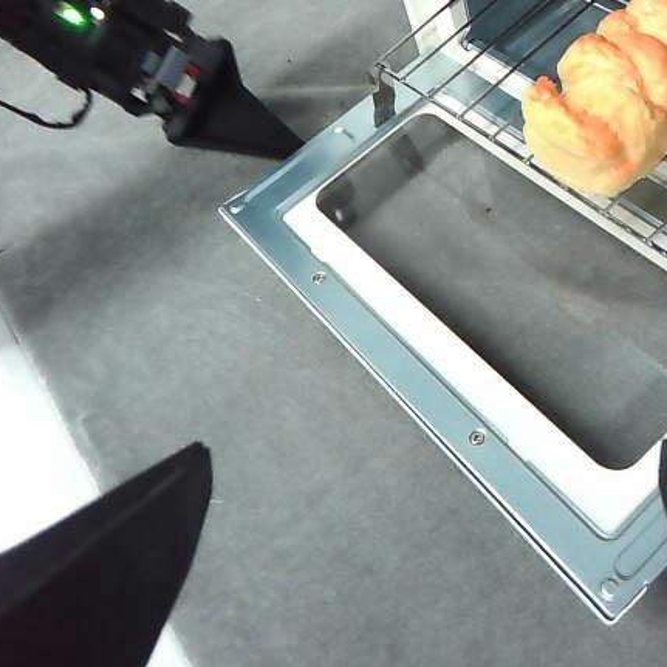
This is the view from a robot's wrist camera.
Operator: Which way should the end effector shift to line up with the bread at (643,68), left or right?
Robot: right
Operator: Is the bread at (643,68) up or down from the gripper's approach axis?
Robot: up
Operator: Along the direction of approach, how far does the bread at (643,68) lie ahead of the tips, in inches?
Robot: 7.0 inches
